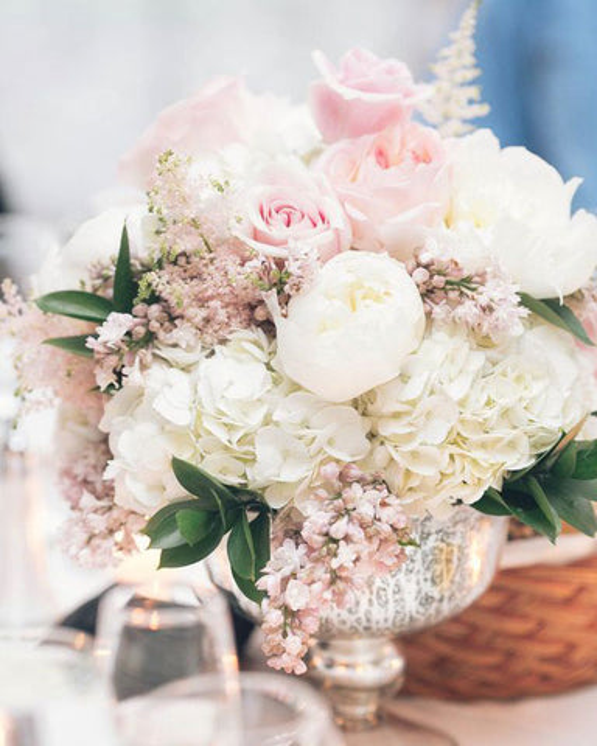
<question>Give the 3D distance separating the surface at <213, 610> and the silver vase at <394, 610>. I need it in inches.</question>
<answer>About 5 inches.</answer>
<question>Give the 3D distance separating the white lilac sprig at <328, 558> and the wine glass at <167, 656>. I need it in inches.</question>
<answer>About 8 inches.</answer>
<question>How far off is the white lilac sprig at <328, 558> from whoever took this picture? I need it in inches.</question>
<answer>About 30 inches.</answer>
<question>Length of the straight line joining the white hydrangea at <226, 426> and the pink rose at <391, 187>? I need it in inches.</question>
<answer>About 6 inches.</answer>
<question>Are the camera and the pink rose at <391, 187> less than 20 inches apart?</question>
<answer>No.</answer>
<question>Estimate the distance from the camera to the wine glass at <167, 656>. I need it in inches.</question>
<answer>About 37 inches.</answer>
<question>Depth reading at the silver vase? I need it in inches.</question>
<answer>About 36 inches.</answer>
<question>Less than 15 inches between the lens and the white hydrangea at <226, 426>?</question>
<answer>No.</answer>
